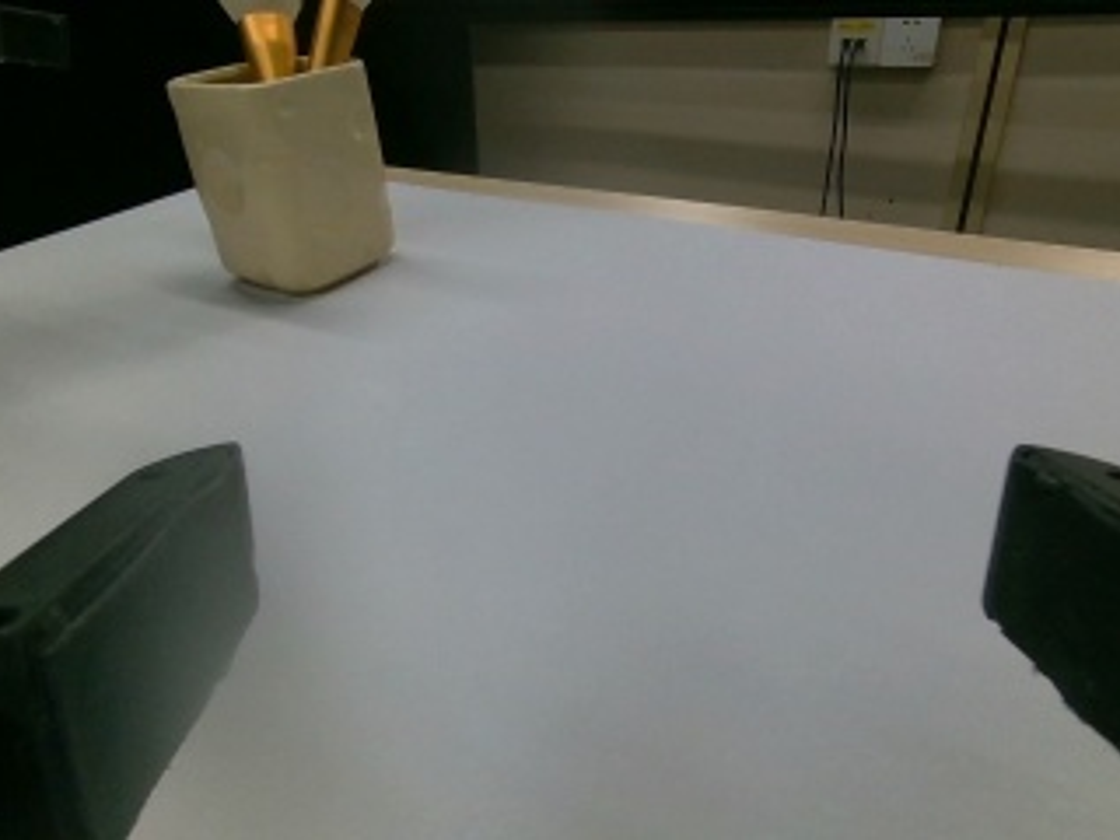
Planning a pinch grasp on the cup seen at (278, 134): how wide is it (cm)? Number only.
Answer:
10
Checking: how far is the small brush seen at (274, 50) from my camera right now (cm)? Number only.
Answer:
41
